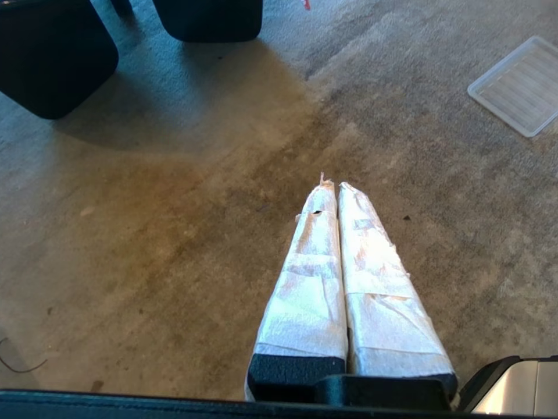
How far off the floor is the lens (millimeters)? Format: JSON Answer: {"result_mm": 681}
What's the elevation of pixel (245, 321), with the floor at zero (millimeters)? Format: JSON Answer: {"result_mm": 0}
